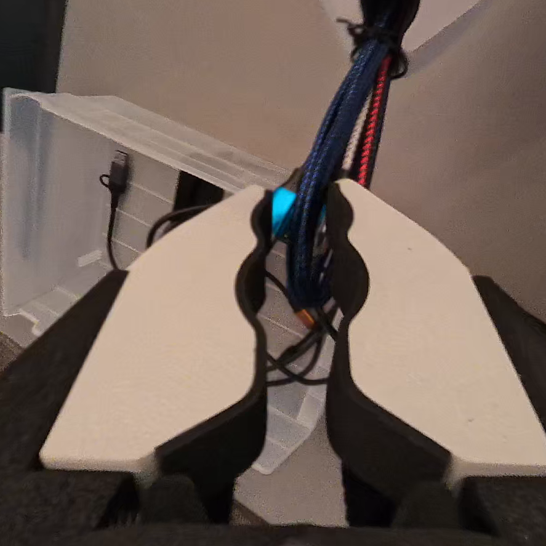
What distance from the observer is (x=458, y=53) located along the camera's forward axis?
30.9cm

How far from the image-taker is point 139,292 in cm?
9.2

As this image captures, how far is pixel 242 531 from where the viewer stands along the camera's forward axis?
0.056m

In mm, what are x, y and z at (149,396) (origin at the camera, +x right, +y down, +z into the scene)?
(-17, 17, 75)

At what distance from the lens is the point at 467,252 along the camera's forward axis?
363 millimetres

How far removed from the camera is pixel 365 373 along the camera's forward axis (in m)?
0.076

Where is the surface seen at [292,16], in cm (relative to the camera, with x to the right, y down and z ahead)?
(1.5, -19.1, 34.8)

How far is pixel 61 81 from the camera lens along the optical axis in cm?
46.9

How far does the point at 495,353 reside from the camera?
78mm

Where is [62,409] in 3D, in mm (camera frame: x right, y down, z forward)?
(-29, 18, 73)

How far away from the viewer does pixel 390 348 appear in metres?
0.080

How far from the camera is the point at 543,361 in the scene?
0.077 metres
